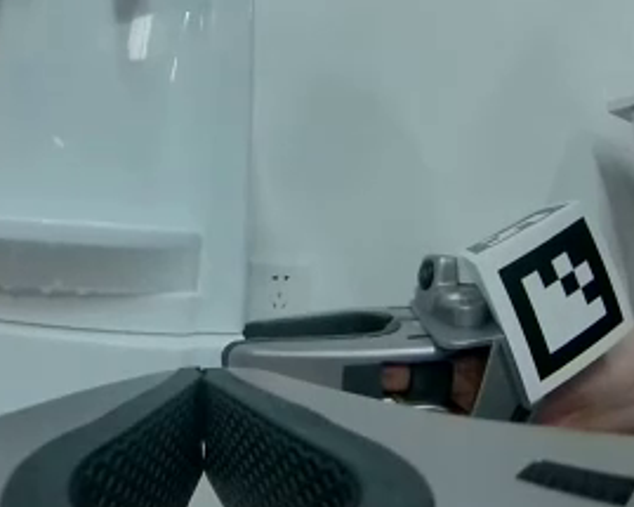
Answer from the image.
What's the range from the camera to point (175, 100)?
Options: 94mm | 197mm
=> 197mm
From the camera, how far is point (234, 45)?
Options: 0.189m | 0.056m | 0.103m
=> 0.189m
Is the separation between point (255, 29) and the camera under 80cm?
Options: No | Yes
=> Yes
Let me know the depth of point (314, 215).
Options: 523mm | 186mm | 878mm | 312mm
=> 523mm
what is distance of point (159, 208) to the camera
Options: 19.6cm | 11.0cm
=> 19.6cm
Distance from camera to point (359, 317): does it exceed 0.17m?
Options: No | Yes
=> Yes
